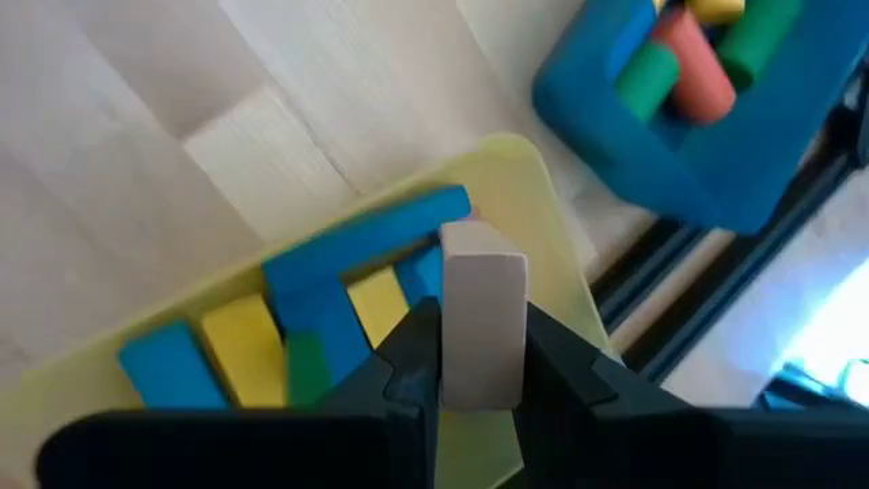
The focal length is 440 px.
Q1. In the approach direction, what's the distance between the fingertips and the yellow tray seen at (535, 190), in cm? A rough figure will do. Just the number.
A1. 7

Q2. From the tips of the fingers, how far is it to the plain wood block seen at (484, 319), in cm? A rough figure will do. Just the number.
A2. 3

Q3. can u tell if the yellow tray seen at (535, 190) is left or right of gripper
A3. right

